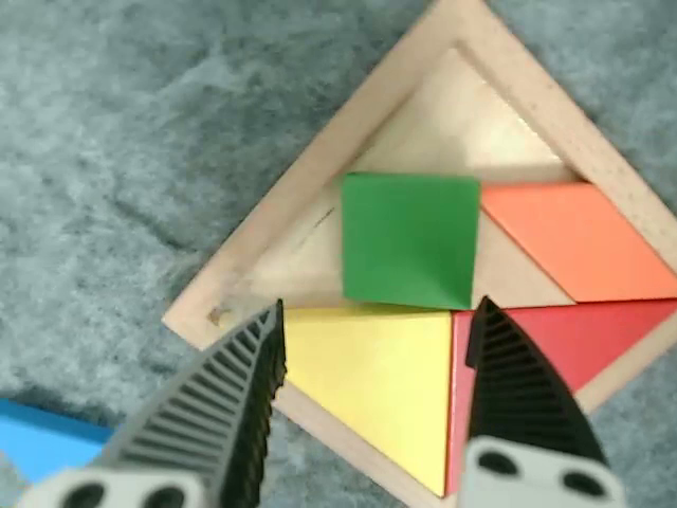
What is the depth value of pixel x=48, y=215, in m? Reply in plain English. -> From the viewpoint of this photo, pixel x=48, y=215 is 0.124 meters away.
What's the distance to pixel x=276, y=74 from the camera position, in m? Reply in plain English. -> Judging by eye, pixel x=276, y=74 is 0.110 meters from the camera.
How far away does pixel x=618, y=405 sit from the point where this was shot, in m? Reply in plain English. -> Looking through the camera, pixel x=618, y=405 is about 0.154 meters away.
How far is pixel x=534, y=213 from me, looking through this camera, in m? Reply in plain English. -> The camera sees pixel x=534, y=213 at a depth of 0.127 meters.
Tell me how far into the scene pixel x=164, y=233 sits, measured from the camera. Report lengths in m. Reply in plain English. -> The estimated depth of pixel x=164, y=233 from the camera is 0.126 meters.
